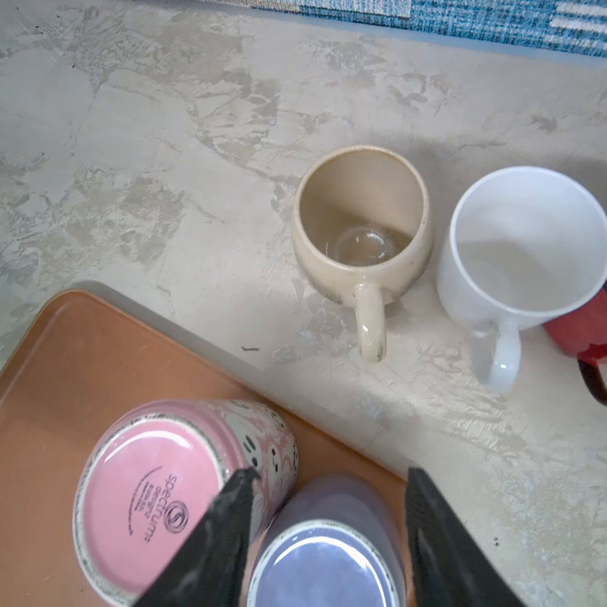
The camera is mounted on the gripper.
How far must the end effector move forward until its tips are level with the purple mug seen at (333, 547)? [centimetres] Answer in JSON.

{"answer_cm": 3.7}

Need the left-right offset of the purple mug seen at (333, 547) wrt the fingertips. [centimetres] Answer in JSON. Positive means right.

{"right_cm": 0.4}

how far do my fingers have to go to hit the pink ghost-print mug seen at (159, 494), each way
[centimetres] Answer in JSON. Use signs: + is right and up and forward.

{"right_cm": -7.7, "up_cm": -5.9, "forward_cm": 4.2}

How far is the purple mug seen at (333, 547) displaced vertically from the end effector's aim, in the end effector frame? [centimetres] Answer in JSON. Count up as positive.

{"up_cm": -9.0}

